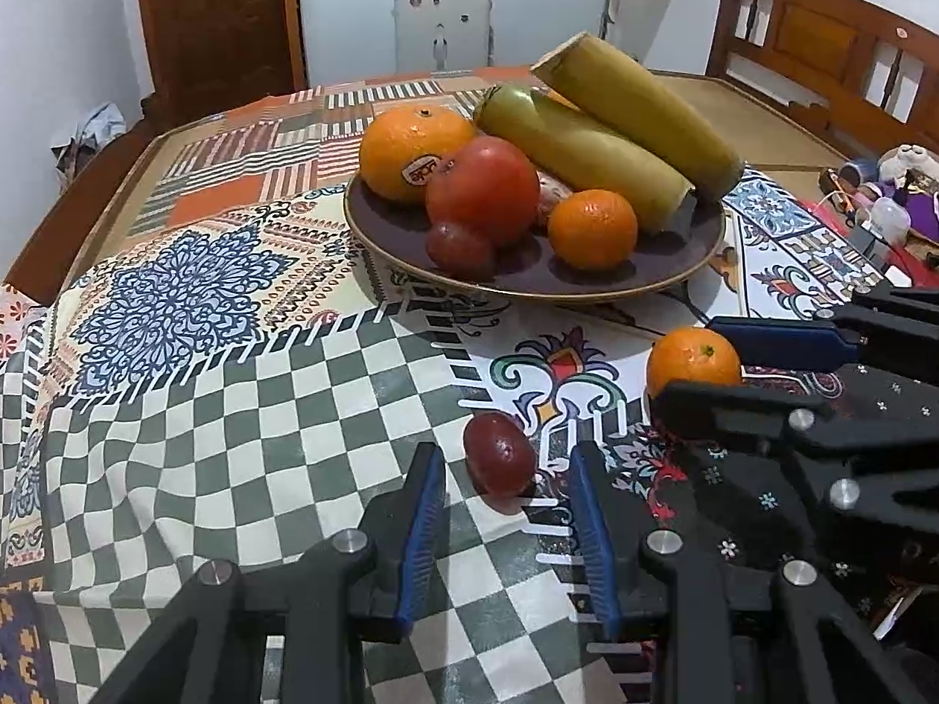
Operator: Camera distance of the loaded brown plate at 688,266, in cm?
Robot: 17.9 centimetres
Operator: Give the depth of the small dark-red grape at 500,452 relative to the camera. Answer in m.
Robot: 0.127 metres
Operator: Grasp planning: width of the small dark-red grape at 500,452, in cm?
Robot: 2.0 centimetres
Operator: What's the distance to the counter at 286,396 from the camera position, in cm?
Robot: 15.6 centimetres
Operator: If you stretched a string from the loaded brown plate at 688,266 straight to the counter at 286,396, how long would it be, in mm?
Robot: 168 millimetres
